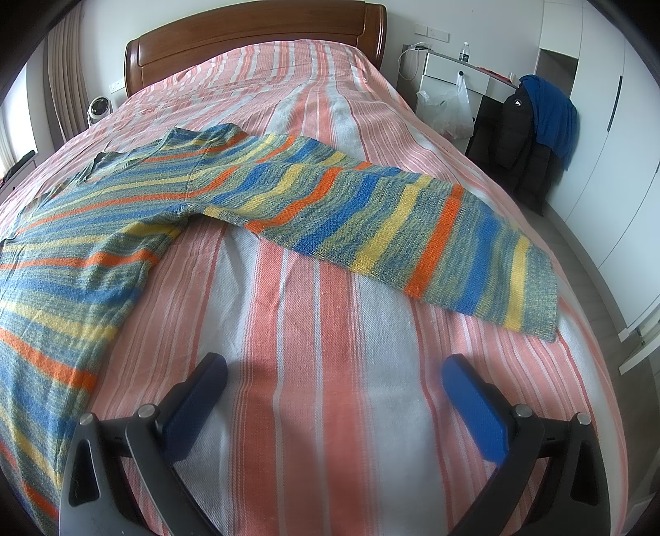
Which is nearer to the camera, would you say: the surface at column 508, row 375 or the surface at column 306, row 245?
surface at column 508, row 375
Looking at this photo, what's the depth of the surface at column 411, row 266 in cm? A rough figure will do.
13
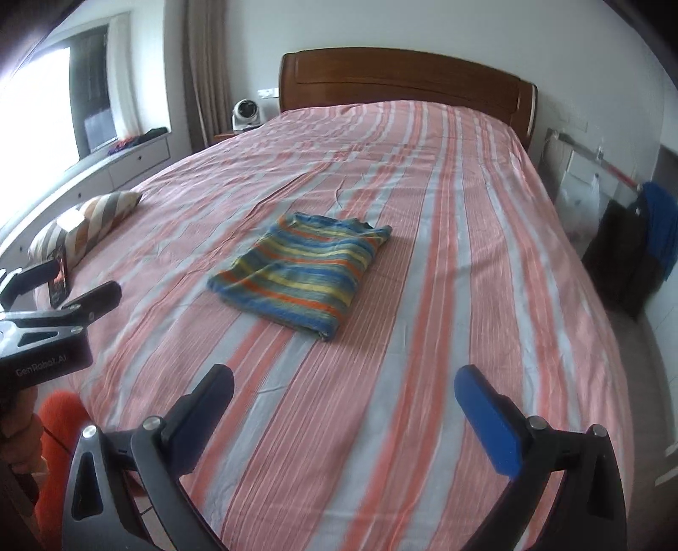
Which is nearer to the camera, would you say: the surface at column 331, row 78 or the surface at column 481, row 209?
surface at column 481, row 209
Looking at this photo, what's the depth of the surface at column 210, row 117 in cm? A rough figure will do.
172
